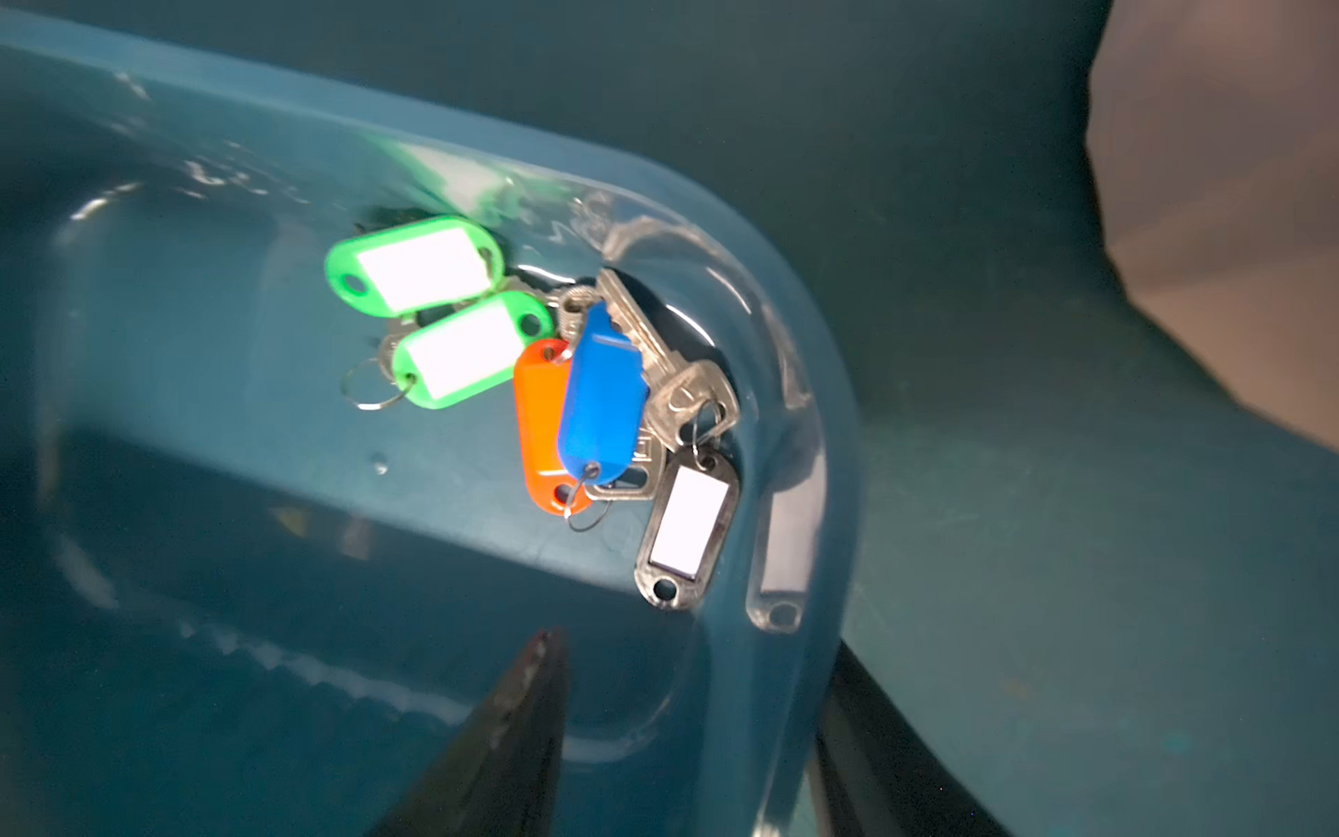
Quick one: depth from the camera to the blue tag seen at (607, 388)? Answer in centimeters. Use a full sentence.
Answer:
From the lens, the blue tag seen at (607, 388) is about 12.7 centimetres away.
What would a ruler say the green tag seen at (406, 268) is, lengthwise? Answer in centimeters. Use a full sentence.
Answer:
The estimate for the length of the green tag seen at (406, 268) is 4.7 centimetres.
